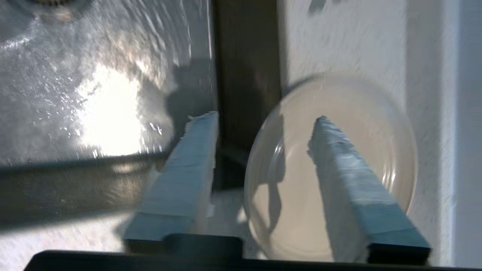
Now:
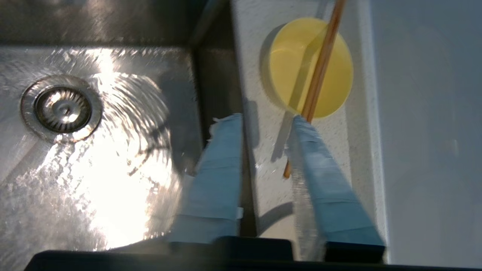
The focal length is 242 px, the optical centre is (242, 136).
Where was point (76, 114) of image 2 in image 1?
out of view
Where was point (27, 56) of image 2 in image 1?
out of view
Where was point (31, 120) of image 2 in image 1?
out of view
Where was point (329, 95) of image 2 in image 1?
out of view
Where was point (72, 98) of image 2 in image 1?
out of view
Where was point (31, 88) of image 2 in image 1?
out of view
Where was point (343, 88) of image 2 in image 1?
out of view
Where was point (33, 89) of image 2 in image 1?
out of view
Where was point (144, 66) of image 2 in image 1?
out of view
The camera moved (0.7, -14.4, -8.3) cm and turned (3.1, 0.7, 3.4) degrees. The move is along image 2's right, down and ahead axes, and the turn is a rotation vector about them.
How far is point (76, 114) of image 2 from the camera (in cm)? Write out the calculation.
Match in image 1: out of view, so can't triangulate
Estimated depth ≈ 44.3 cm
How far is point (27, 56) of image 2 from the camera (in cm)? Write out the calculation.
Match in image 1: out of view, so can't triangulate
Estimated depth ≈ 41.0 cm
